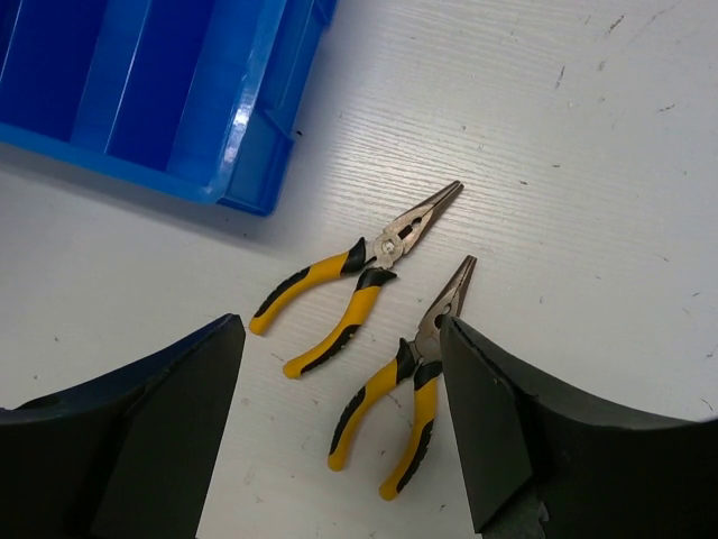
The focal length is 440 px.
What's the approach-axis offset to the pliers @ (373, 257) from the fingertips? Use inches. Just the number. 4.2
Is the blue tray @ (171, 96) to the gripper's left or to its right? left
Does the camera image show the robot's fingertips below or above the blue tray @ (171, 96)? below
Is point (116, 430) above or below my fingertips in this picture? below
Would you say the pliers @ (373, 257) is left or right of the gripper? right
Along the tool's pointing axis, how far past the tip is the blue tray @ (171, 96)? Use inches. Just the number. 8.0
